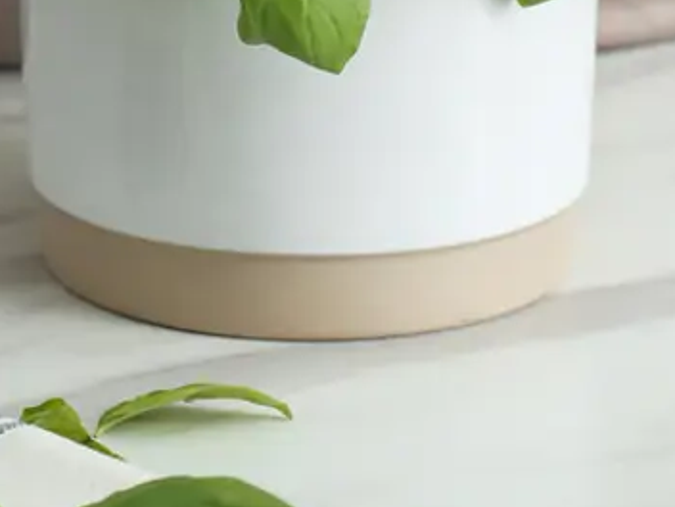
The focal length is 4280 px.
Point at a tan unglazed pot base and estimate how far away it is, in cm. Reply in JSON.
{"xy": [307, 283], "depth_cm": 103.1}
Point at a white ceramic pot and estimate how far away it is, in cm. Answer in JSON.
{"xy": [296, 139], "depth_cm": 101.3}
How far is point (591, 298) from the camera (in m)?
1.064
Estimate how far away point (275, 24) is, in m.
0.970
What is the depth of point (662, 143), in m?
1.184
